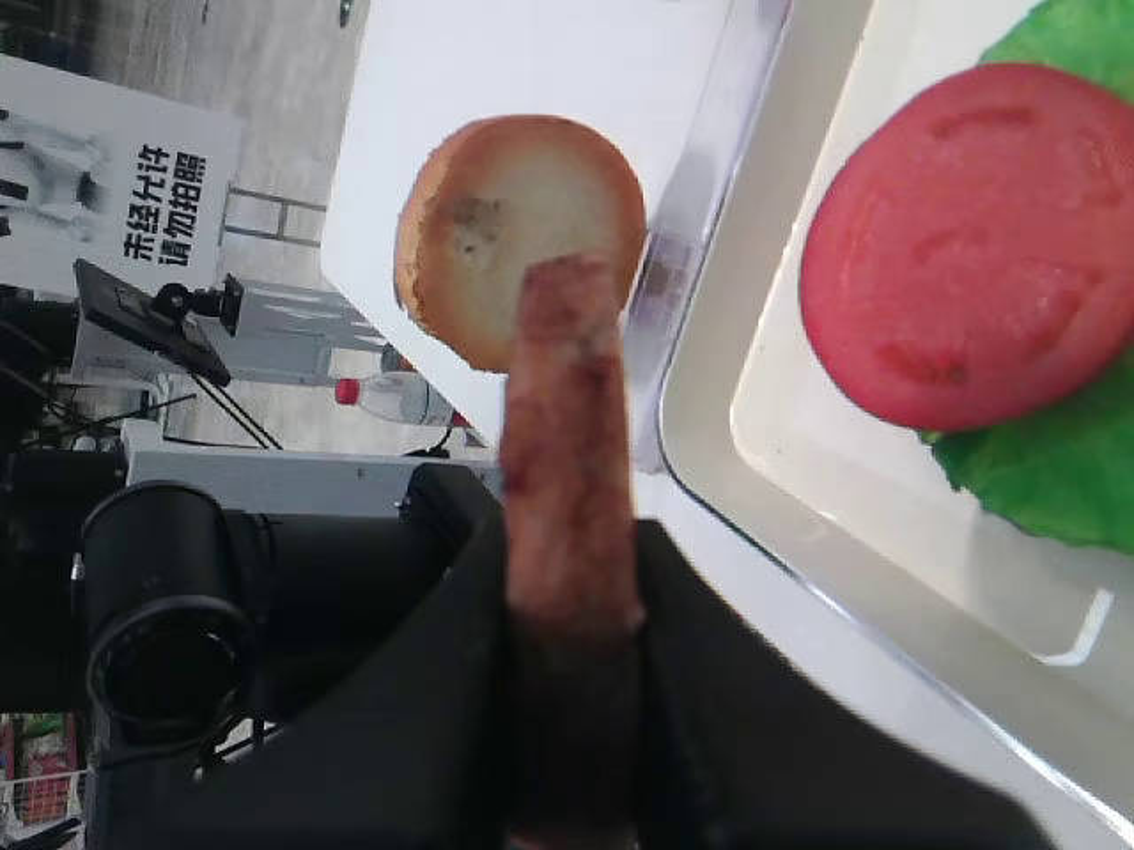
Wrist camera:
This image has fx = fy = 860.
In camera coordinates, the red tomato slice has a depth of 19.3 cm.
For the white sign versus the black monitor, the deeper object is the white sign.
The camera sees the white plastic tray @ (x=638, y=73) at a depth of 36.6 cm.
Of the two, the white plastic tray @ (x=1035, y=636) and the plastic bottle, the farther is the plastic bottle.
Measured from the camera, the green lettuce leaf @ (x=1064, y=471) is 17.8 cm away.
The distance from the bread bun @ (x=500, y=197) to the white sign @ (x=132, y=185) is 287.0 cm.
